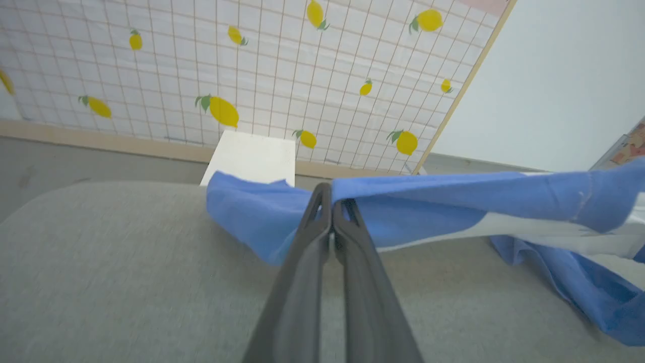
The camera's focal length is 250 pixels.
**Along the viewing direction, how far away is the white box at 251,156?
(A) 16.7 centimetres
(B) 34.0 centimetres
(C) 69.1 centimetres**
C

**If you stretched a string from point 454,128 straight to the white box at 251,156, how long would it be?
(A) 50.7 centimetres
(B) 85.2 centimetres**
B

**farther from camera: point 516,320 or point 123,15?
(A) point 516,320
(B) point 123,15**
B

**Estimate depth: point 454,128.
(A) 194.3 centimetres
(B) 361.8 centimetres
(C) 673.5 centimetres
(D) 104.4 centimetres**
D

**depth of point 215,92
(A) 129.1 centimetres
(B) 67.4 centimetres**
B

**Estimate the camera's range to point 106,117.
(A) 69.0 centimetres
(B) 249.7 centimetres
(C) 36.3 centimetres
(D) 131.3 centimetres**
A

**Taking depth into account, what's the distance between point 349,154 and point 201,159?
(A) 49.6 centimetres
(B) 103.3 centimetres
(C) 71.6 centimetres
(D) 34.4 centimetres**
A

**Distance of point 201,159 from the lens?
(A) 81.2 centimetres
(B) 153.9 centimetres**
A

